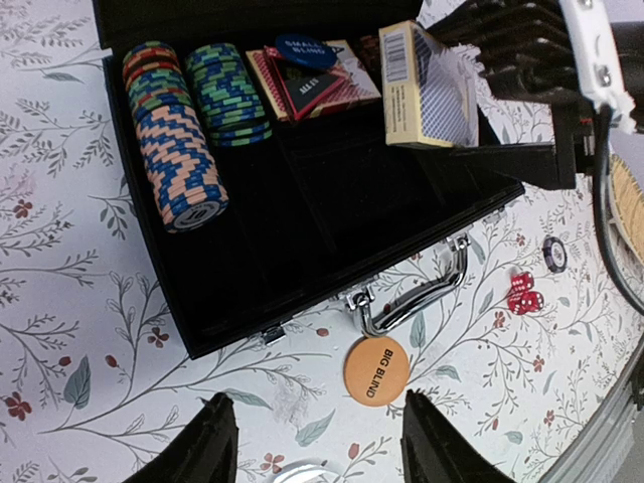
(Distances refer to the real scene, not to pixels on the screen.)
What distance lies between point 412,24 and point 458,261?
16.8 centimetres

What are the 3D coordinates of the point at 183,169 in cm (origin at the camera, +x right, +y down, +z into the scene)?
(-7.0, -3.5, 16.6)

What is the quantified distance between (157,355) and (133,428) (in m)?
0.048

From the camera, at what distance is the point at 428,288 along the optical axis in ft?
0.810

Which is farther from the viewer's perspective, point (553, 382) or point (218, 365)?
point (553, 382)

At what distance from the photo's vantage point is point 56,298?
0.164 metres

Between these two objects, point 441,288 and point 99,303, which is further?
point 441,288

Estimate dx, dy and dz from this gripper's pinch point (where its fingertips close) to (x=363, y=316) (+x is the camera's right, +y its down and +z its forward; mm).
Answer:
(26, -4, 108)

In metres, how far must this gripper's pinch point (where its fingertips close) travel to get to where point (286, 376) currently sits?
0.111

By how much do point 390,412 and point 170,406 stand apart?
143mm

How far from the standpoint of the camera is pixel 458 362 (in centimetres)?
23.9

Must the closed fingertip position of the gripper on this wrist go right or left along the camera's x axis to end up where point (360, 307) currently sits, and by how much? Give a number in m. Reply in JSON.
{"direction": "right", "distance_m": 0.024}

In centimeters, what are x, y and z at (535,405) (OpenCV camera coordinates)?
(20.5, 15.9, 25.4)

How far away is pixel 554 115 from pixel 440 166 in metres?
0.144

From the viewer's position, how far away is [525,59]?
0.238 feet

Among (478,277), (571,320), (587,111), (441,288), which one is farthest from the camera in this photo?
(571,320)

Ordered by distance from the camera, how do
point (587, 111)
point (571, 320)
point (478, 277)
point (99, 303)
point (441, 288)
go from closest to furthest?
point (587, 111), point (99, 303), point (441, 288), point (478, 277), point (571, 320)

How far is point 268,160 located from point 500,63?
15.6 cm

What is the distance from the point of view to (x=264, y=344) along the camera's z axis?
199mm

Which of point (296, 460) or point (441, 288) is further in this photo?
point (441, 288)

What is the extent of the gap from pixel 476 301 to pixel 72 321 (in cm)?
29.2

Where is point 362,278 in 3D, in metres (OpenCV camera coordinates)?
(0.025, 0.024, 0.196)

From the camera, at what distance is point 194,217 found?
0.596 ft

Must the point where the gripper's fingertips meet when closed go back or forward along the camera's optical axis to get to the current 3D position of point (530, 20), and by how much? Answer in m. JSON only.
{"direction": "back", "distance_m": 0.026}

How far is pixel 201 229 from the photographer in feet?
0.646

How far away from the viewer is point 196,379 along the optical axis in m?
0.180

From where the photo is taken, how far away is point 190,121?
0.587ft
